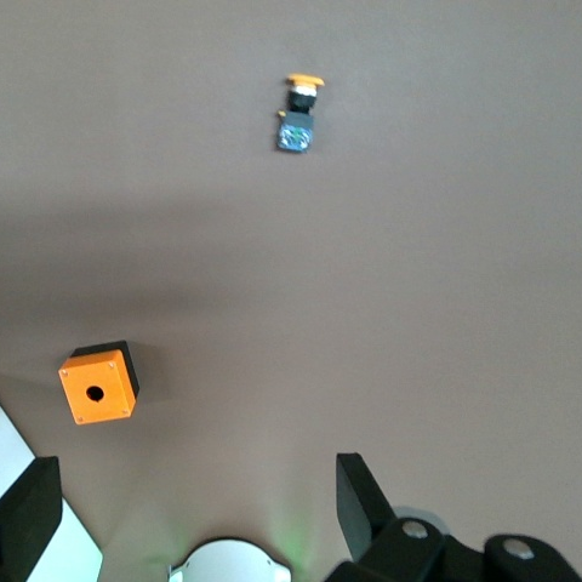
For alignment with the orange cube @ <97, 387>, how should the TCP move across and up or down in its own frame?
It's 149 mm to the left and 106 mm down in the gripper's frame.
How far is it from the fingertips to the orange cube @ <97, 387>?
Estimated at 450 mm.
